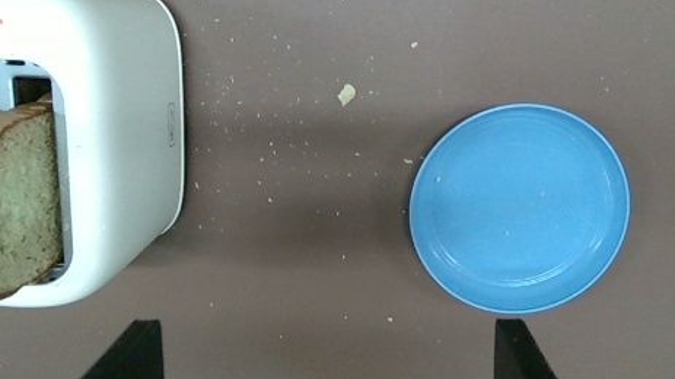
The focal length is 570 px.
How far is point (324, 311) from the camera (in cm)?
55.5
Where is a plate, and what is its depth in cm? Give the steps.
Location: (522, 196)
Endpoints: (410, 208), (629, 208)
Span in the image = 629 − 410 = 219 px
Real span ≈ 19.8 cm
Depth = focal length × real span / span in the image = 570 × 19.8 / 219 = 51.5 cm
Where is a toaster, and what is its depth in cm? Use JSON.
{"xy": [85, 38], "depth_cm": 35.5}
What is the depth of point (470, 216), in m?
0.530
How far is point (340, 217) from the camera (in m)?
0.538
